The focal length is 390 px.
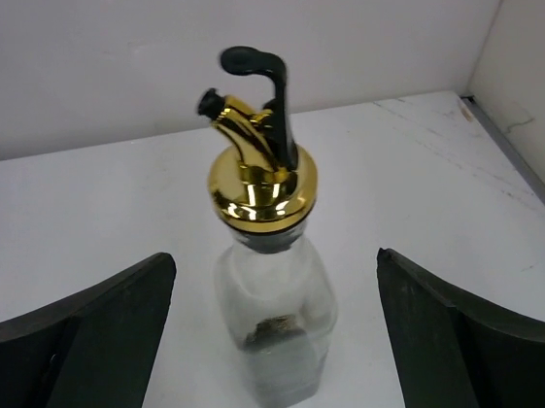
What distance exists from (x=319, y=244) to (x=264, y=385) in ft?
0.611

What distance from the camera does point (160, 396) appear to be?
1.066 ft

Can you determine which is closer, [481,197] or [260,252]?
[260,252]

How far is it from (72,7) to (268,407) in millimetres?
430

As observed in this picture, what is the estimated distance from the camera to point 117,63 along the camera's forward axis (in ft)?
1.493

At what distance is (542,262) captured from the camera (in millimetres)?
385

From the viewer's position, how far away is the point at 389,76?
0.532 metres

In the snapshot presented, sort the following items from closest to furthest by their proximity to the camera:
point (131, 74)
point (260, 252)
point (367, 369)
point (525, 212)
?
1. point (260, 252)
2. point (367, 369)
3. point (525, 212)
4. point (131, 74)

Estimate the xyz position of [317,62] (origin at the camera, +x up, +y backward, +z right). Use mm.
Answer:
(183, -498, 58)

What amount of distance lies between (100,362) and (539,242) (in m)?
0.451

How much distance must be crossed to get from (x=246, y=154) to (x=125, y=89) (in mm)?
431

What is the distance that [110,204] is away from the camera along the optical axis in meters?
0.452

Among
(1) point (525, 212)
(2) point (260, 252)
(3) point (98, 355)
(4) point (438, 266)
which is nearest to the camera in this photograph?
(3) point (98, 355)

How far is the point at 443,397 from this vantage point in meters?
0.085

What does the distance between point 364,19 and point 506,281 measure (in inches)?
13.34

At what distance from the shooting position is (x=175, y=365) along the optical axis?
340mm

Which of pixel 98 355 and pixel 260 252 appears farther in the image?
pixel 260 252

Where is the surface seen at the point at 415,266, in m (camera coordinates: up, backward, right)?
(-0.020, -0.121, 0.046)

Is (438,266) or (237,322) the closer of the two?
(237,322)

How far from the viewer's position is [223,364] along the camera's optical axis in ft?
1.112

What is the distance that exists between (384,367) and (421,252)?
5.09 inches

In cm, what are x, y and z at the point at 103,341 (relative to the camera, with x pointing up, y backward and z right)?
(-3.4, -9.6, -4.2)

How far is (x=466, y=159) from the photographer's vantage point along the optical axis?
0.475 m
